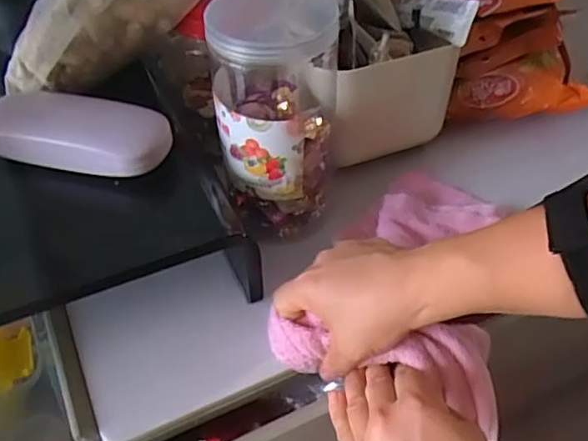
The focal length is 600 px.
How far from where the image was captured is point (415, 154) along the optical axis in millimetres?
614

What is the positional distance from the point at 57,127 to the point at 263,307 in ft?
0.696

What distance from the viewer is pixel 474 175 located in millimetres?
668

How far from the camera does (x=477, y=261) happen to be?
0.365 meters

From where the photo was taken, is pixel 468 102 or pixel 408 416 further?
pixel 468 102

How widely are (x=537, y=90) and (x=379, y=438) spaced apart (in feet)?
1.359

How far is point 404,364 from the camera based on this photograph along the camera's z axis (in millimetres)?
413

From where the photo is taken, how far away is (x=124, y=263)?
0.402m

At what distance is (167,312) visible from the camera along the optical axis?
0.475m

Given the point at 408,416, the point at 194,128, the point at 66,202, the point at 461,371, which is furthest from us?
the point at 194,128

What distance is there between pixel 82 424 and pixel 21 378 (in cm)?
22.0

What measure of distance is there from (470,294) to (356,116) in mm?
223

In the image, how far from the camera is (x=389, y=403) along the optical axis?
14.59 inches

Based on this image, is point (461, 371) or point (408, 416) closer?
point (408, 416)

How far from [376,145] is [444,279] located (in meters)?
0.228

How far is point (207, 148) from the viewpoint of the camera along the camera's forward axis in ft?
1.934

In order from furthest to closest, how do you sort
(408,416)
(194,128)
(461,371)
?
1. (194,128)
2. (461,371)
3. (408,416)

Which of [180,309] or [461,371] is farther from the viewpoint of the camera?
[180,309]

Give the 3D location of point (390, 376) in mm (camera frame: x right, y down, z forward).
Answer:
(66, 107, 410)

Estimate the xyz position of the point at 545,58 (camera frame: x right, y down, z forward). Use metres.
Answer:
(0.265, -0.170, 0.636)

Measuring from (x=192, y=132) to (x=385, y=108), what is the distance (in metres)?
0.186

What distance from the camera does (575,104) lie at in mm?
605

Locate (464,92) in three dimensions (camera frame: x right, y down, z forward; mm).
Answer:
(177, -132, 625)
